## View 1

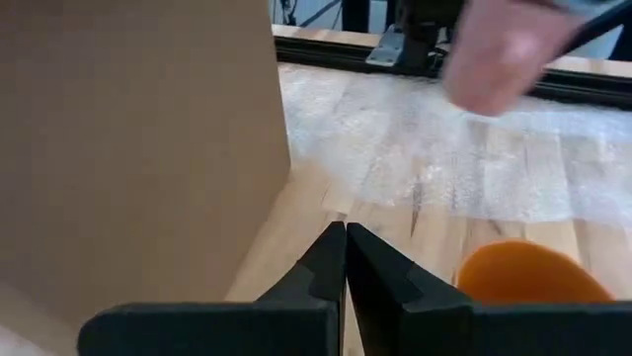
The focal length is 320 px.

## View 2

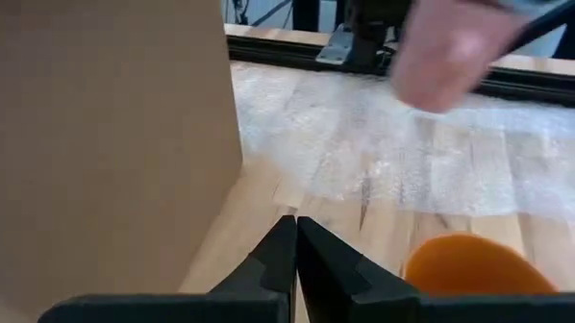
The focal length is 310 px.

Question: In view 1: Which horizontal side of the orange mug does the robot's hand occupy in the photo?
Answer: Left

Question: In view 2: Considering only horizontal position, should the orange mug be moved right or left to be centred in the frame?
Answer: Left

